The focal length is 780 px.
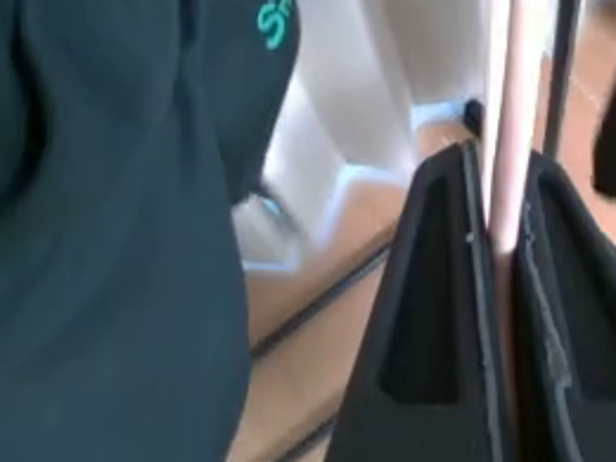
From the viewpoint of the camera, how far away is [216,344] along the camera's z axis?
0.516 meters

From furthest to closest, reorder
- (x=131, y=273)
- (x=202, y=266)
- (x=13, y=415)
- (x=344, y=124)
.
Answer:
(x=344, y=124), (x=202, y=266), (x=131, y=273), (x=13, y=415)

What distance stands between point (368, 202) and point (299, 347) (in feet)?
0.868

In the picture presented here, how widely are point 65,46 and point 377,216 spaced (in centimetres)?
100.5

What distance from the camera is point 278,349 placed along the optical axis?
4.156 feet

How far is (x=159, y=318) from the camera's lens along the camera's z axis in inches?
18.02

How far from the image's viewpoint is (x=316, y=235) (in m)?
1.267

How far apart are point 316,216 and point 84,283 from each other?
2.860 ft

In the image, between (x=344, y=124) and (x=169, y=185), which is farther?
(x=344, y=124)

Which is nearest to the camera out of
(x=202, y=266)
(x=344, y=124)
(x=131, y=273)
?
(x=131, y=273)

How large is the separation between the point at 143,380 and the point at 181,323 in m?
0.046

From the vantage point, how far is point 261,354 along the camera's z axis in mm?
1264

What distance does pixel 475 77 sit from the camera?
3.961ft

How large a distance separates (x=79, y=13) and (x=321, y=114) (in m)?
0.814

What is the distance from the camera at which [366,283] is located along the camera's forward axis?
126.7cm

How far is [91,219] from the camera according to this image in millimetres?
359

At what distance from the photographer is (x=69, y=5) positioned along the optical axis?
12.77 inches

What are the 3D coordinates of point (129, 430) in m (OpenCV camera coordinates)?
(-0.091, 0.104, 0.432)

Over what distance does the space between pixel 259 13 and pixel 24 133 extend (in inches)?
14.57

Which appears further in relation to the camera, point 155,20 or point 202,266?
point 202,266

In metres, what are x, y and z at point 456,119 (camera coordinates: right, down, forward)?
(0.258, -0.194, 1.321)

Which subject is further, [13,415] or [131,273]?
[131,273]

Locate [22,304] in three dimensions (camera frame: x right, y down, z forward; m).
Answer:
(-0.113, 0.029, 0.339)
